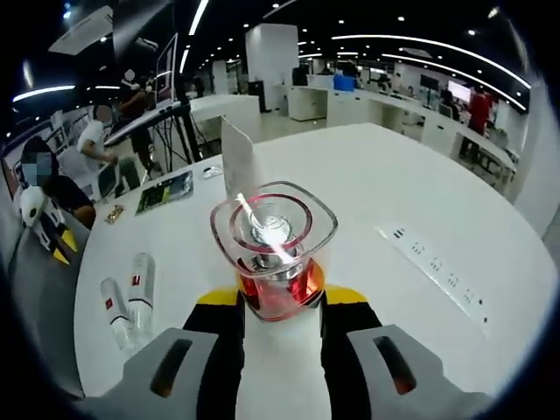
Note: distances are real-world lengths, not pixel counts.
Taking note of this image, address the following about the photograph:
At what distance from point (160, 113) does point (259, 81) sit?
4.272 metres

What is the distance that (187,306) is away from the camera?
0.183 meters

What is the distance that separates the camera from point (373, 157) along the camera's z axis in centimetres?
45.8

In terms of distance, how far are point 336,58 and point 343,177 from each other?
5.739 meters

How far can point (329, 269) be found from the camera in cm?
22.0

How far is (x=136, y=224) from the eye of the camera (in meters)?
0.303

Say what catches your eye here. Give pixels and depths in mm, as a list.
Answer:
- red jar [278, 276]: 74 mm
- tall white tube [142, 284]: 173 mm
- white table [367, 175]: 386 mm

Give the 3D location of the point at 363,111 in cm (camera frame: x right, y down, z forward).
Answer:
(108.2, -126.0, 204.3)

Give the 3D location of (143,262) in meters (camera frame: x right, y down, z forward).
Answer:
(-0.198, 0.080, 0.200)

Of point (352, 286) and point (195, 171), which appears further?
point (195, 171)

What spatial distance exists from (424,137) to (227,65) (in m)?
5.126

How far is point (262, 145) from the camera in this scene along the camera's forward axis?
0.550 meters

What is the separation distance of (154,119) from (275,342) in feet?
1.948

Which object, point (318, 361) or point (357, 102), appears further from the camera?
point (357, 102)

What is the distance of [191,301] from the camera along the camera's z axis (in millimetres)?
189

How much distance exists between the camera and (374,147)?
516 mm

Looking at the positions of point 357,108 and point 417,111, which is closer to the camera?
point 417,111

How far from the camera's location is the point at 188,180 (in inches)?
16.21
